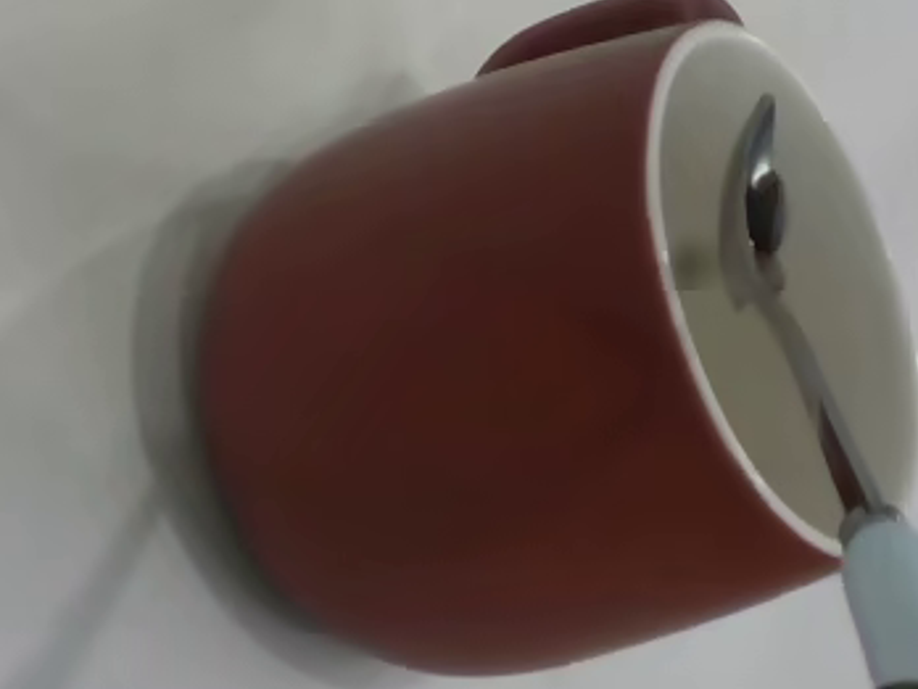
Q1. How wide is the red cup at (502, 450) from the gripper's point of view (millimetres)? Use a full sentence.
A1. Side to side, the width of the red cup at (502, 450) is about 108mm.

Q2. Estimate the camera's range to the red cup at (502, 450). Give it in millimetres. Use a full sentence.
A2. The red cup at (502, 450) has a depth from the camera of 209mm.

